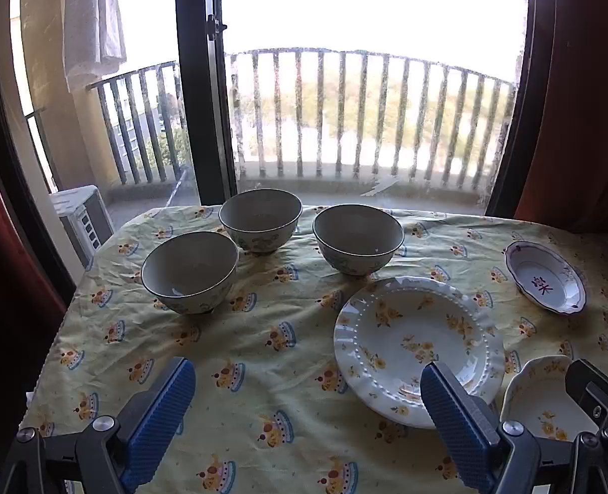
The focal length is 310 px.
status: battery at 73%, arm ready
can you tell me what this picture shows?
three bowls and a few decorated plates are set out on a cloth with a cartoon chick pattern, with a railing outside the glass behind them and open gripper fingers in front.

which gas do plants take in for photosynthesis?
carbon dioxide

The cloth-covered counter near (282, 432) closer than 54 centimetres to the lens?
yes

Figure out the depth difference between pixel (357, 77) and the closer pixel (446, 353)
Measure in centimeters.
roughly 29.8 centimetres

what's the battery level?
the battery is at 73%.

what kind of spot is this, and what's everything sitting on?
it's a table with a patterned cloth over it, next to a glass door that looks onto a balcony.

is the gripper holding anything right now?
no, its blue fingers are open and not holding anything.

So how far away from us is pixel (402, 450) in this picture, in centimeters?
roughly 24.6 centimetres

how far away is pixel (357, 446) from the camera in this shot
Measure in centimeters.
roughly 25.3 centimetres

